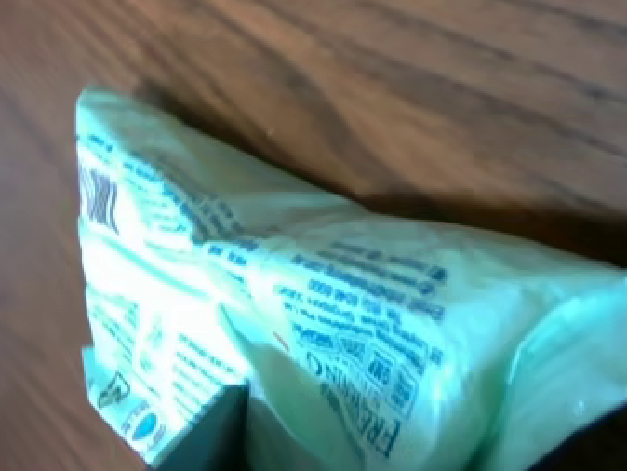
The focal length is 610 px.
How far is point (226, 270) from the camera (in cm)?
9.8
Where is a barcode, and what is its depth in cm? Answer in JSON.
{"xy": [101, 190], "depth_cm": 12.9}
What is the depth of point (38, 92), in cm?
19.1
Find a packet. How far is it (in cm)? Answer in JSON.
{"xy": [432, 341], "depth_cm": 7.3}
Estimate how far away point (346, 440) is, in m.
0.080
